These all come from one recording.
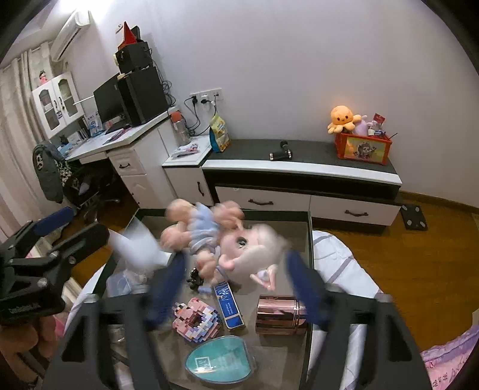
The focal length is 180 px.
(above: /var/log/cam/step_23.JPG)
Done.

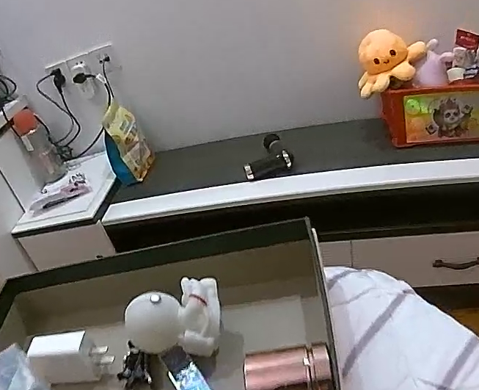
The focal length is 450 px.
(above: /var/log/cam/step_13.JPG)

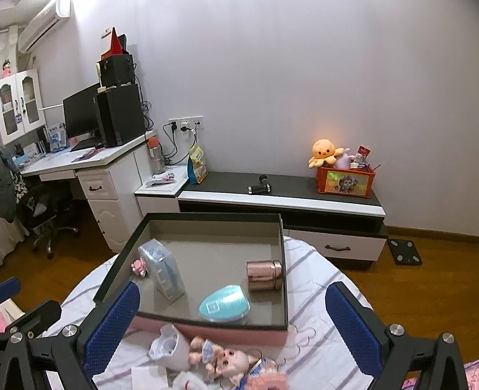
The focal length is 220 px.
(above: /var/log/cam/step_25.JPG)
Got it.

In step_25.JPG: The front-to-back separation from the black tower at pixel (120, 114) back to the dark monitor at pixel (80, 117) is 178 mm.
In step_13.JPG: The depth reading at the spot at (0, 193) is 1214 mm.
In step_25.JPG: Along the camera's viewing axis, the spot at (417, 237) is 1368 mm out.
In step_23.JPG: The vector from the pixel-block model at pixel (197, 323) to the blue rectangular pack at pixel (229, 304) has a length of 44 mm.
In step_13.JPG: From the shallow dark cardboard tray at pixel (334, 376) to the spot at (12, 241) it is 1233 mm.
